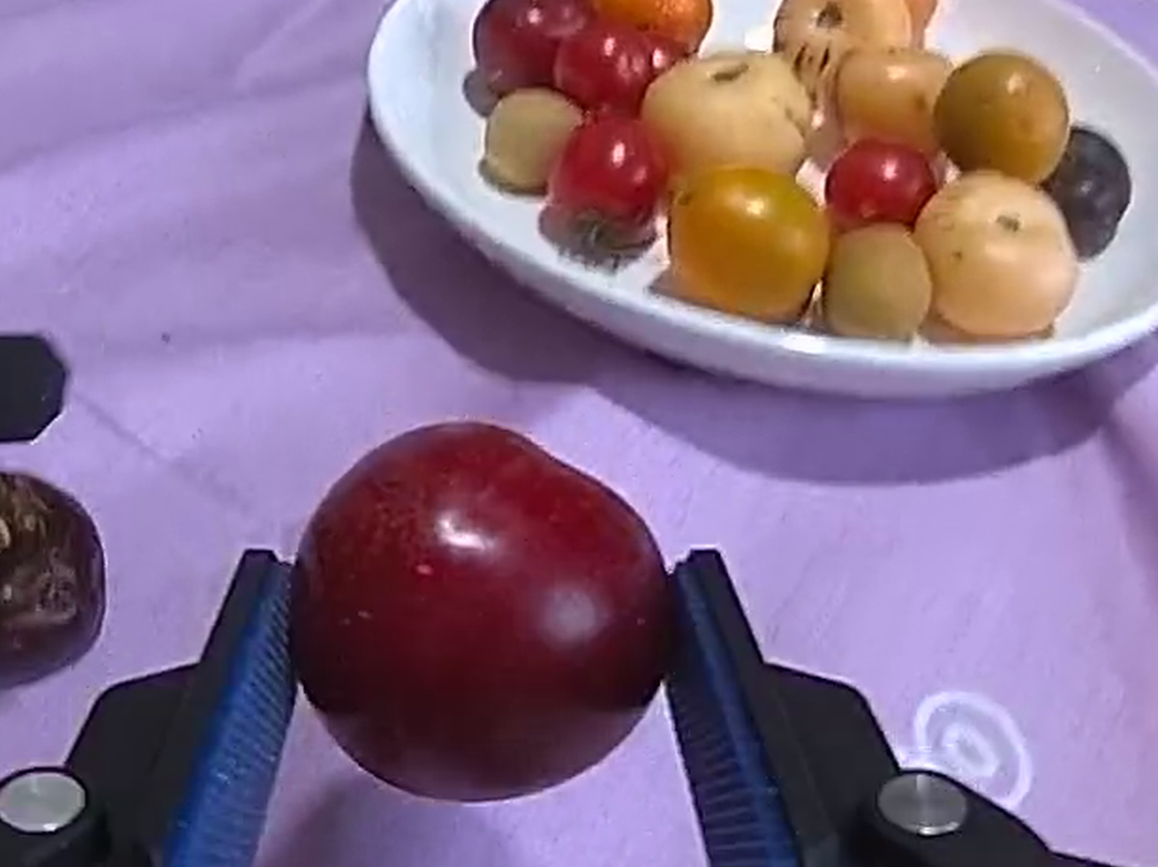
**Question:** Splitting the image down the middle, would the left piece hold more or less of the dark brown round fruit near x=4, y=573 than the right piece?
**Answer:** more

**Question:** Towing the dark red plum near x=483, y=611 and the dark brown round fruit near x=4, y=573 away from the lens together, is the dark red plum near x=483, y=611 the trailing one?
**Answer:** yes

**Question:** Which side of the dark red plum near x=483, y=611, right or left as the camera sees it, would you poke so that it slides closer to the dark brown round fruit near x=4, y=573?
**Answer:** right

